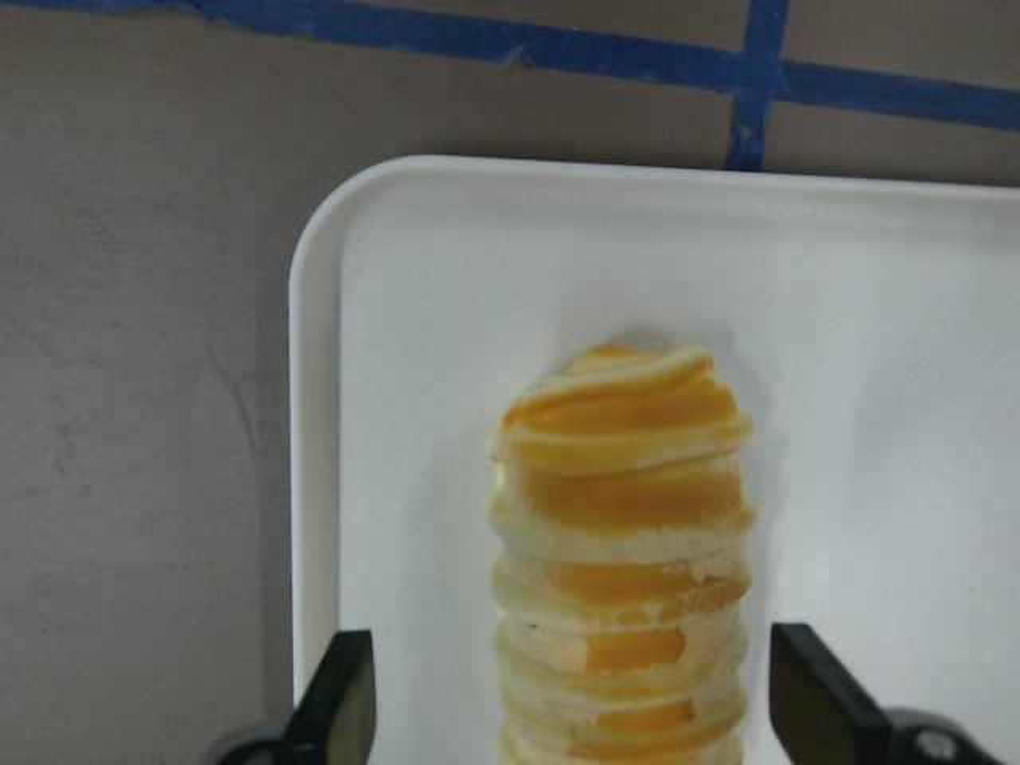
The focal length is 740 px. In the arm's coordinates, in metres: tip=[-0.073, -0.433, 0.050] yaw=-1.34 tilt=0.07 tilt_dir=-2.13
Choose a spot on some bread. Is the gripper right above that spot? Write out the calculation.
Bread: pixel (620, 525)
Going straight down, the gripper lands at: (562, 625)
Offset right in the picture: about 0.014 m
Offset up in the picture: about 0.023 m
Picture right, in the arm's axes = (cos(yaw), sin(yaw)) = (cos(-1.34), sin(-1.34)) = (0.229, -0.973)
Picture up, in the arm's axes = (-sin(yaw), cos(yaw)) = (0.973, 0.229)
Move = offset right * picture right + offset up * picture up = 0.014 * (0.229, -0.973) + 0.023 * (0.973, 0.229) = (0.026, -0.008) m
Goal = tip + move = (-0.073, -0.433) + (0.026, -0.008) = (-0.047, -0.441) m
Distance to move = sqrt(0.026^2 + (-0.008)^2) = 0.027 m
Lined up (within 0.02 m)? 0.027 >= 0.02, so no
